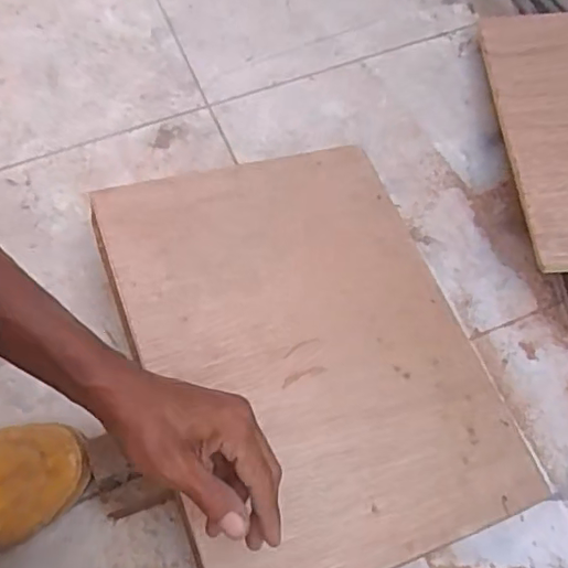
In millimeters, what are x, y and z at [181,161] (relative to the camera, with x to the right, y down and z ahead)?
(-122, -146, 748)

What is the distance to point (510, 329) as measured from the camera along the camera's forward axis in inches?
25.24

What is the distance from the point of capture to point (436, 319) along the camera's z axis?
58.2cm

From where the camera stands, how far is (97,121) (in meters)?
0.771

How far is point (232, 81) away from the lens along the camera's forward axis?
2.620 ft

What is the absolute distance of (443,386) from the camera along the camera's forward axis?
1.796 ft

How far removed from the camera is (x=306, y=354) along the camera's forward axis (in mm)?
540

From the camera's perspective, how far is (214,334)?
536mm

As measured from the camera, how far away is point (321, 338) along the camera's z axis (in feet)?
1.805

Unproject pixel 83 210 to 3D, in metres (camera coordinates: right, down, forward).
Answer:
(-0.228, -0.084, 0.713)

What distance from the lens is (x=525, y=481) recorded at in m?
0.513

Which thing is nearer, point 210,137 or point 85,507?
point 85,507

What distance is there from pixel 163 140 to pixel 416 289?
1.193 ft

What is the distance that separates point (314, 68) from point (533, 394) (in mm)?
484

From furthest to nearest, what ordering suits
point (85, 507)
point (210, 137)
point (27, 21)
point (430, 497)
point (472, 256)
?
point (27, 21), point (210, 137), point (472, 256), point (85, 507), point (430, 497)

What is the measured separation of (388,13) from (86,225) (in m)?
0.500

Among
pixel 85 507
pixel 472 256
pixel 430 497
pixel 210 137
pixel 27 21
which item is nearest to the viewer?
pixel 430 497

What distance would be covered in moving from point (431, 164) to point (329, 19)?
10.38 inches

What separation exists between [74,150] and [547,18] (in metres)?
0.617

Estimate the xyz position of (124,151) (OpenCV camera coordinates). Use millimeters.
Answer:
(-191, -158, 751)

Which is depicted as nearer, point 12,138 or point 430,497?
point 430,497

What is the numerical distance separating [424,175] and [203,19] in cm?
37.4

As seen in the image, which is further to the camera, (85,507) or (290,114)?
(290,114)
